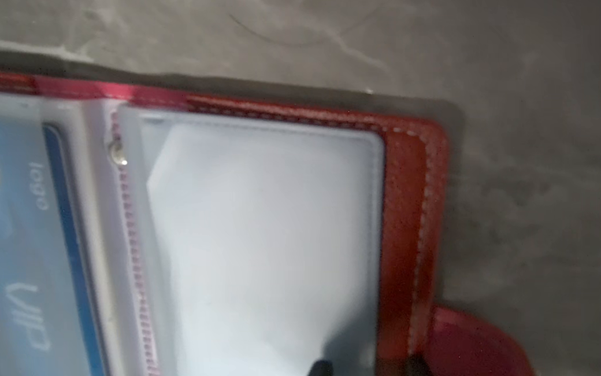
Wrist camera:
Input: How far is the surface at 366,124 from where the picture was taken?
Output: 70 mm
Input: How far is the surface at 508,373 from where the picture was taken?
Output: 75 mm
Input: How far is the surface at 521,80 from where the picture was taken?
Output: 60 mm
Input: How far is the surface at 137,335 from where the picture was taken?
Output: 112 mm
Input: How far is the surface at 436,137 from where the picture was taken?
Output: 67 mm
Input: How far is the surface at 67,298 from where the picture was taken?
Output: 107 mm
